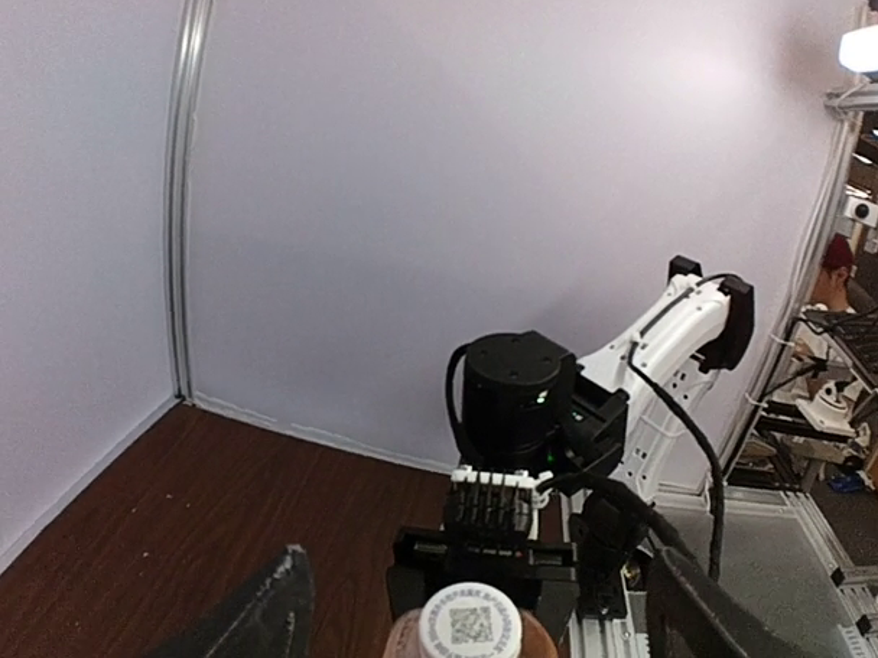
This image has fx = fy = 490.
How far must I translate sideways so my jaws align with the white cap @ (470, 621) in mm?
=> Left by 3 mm.
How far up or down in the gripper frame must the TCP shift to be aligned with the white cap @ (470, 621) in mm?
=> Down by 35 mm.
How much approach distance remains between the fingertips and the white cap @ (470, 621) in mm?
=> 10 mm.
